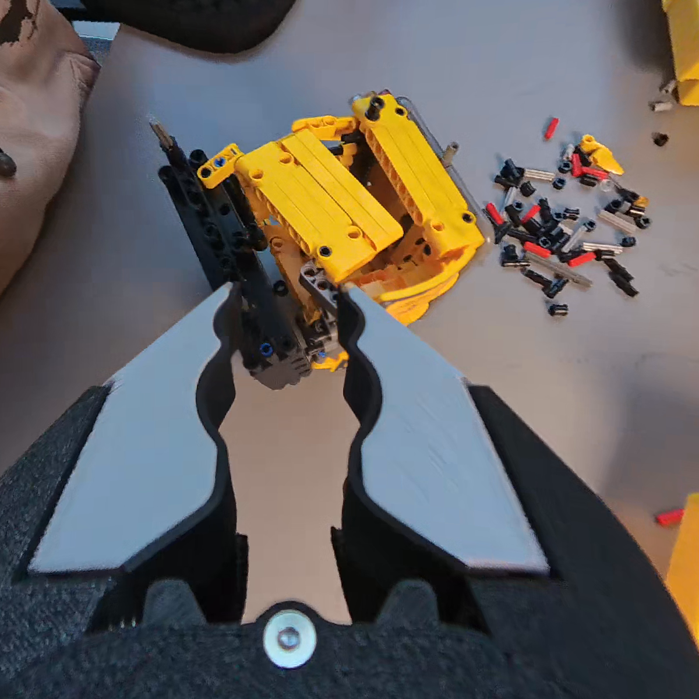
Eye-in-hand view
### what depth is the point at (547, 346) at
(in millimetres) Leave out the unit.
300

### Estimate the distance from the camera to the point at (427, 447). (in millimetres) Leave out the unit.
83

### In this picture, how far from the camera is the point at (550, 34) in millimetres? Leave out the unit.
366

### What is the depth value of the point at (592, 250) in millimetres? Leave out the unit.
315

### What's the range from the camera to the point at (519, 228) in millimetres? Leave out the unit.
320

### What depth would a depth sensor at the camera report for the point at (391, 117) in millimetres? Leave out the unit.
223

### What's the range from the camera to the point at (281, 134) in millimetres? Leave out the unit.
332

